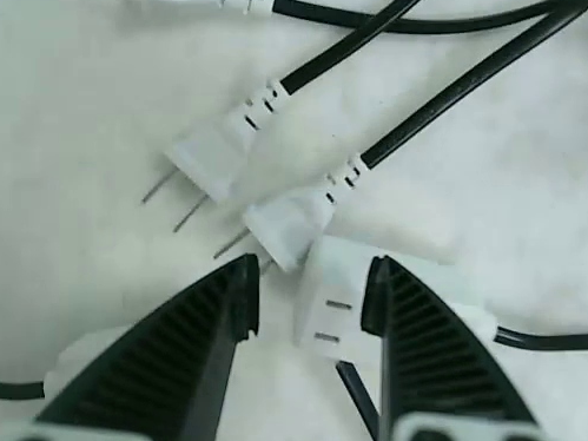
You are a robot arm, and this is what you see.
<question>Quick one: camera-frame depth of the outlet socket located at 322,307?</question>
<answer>15.0cm</answer>
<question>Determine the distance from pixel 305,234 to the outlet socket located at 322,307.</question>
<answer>2.5cm</answer>
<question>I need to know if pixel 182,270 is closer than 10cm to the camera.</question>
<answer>no</answer>
